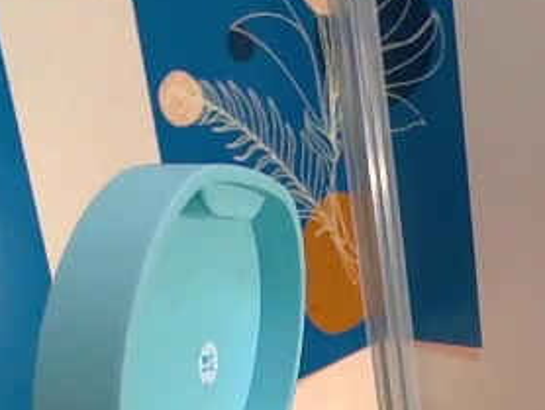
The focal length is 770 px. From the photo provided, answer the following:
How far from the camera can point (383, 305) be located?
2.997 ft

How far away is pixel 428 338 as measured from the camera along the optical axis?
90.8cm

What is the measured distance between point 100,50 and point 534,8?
40.6 centimetres

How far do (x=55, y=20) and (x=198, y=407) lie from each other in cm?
62.0

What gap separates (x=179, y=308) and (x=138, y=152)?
63.9 cm

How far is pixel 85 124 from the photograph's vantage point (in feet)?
2.241

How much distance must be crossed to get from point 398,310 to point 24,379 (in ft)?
1.458

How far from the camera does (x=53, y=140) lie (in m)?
0.664

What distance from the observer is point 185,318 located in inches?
3.51

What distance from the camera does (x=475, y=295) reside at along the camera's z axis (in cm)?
84.9

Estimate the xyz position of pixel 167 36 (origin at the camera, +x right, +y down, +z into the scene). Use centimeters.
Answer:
(-9.1, -15.0, 74.1)

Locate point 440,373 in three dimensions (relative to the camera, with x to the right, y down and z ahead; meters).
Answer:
(0.202, 0.204, 0.901)

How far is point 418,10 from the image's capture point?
33.37 inches

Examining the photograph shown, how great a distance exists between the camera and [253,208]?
9.3 cm

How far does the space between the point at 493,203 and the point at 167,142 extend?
34.4 cm

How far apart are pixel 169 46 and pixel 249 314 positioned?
26.09 inches

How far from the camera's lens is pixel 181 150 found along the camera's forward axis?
2.448ft

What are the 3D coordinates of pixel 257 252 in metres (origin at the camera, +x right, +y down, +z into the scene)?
(-0.002, 0.006, 0.101)
